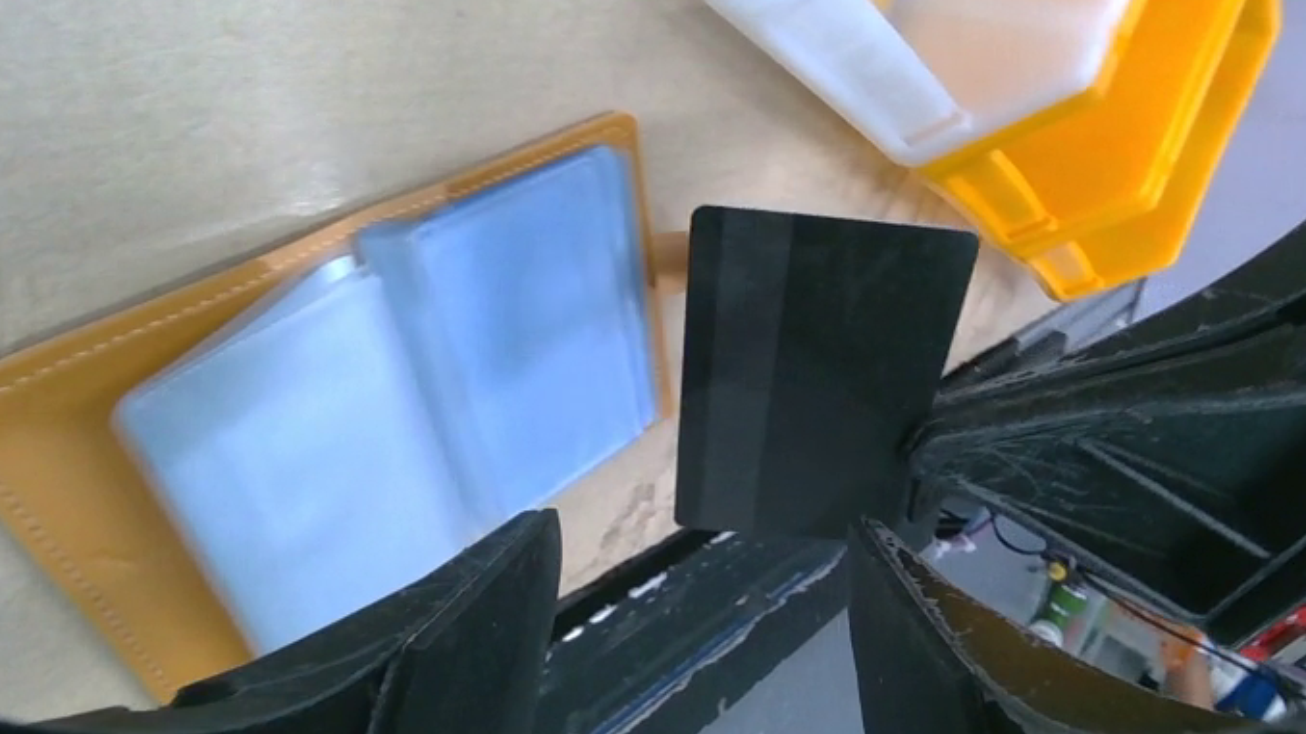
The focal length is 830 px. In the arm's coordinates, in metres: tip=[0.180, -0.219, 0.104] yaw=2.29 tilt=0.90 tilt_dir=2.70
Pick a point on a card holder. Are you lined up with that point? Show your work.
Card holder: at (14, 420)
Spot straight below the gripper: (433, 373)
Error right in the picture ≈ -0.074 m
Error up in the picture ≈ 0.017 m (as if seen from straight overhead; perspective puts the point's pixel below the landing spot)
Picture right, in the arm's axes = (cos(yaw), sin(yaw)) = (cos(2.29), sin(2.29)) = (-0.659, 0.752)
Picture up, in the arm's axes = (-sin(yaw), cos(yaw)) = (-0.752, -0.659)
Move = error right · picture right + error up · picture up = -0.074 · (-0.659, 0.752) + 0.017 · (-0.752, -0.659) = (0.036, -0.067) m
Target = tip + move = (0.180, -0.219) + (0.036, -0.067) = (0.216, -0.286) m
Length of the move = √(0.036² + (-0.067)²) = 0.076 m
Lined up (within 0.02 m)? 0.076 ≥ 0.02, so no
